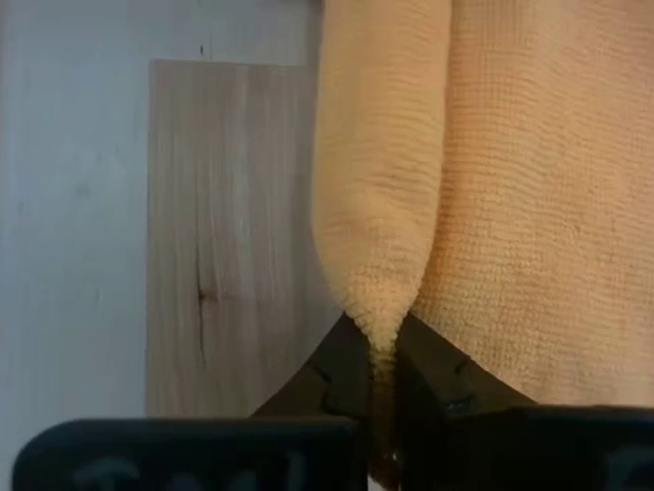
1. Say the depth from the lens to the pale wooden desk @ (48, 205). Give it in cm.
9.1cm
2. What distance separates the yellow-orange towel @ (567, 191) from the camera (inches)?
4.4in
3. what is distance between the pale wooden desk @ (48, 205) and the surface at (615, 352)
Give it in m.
0.135m
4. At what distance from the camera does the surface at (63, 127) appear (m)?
0.093m
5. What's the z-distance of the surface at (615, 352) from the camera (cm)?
10.9cm
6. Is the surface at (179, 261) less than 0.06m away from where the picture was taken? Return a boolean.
false
